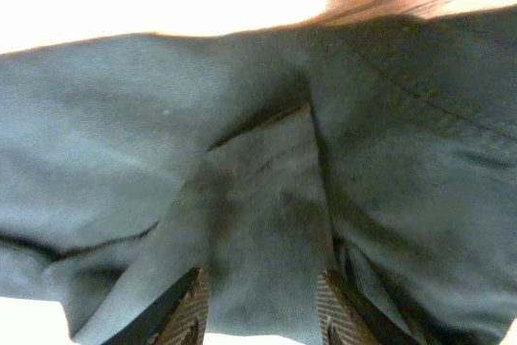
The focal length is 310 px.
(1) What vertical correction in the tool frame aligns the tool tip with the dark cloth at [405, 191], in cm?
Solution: Moving 1.4 centimeters up aligns it.
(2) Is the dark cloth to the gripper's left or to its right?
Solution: Confirmed: right.
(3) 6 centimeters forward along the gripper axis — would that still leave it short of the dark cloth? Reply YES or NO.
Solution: NO.
